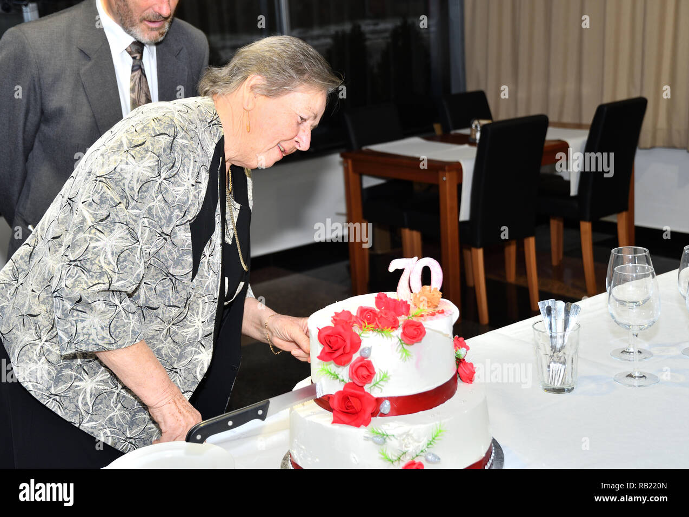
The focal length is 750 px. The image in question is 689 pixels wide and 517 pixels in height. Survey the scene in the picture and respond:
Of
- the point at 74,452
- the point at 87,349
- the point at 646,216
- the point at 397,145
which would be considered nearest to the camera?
the point at 87,349

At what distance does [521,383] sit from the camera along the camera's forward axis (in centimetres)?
136

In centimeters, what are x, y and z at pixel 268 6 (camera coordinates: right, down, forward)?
(-52, -173, 516)

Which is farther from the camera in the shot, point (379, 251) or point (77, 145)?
point (379, 251)

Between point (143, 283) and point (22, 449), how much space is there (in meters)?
0.43

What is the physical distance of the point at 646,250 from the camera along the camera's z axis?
1.42 m

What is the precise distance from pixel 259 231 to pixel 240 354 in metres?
3.69

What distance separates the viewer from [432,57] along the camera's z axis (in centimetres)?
610

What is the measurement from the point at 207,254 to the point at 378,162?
2872 mm

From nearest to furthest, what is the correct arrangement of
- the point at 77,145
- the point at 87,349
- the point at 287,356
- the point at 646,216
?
the point at 87,349
the point at 77,145
the point at 287,356
the point at 646,216

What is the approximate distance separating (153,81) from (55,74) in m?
0.29

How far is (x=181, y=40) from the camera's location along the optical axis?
224 cm

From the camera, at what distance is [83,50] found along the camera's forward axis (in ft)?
6.71

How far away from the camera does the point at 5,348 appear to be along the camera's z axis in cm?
141

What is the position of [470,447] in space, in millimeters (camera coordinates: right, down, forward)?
(172, 258, 1025)

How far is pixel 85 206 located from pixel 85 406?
1.39 feet

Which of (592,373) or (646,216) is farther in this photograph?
(646,216)

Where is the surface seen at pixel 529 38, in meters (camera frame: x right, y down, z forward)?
(1.39, -1.65, 5.62)

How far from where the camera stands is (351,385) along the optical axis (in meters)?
1.00

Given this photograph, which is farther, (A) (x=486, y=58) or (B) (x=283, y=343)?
(A) (x=486, y=58)

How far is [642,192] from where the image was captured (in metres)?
5.22

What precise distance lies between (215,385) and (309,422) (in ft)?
2.14
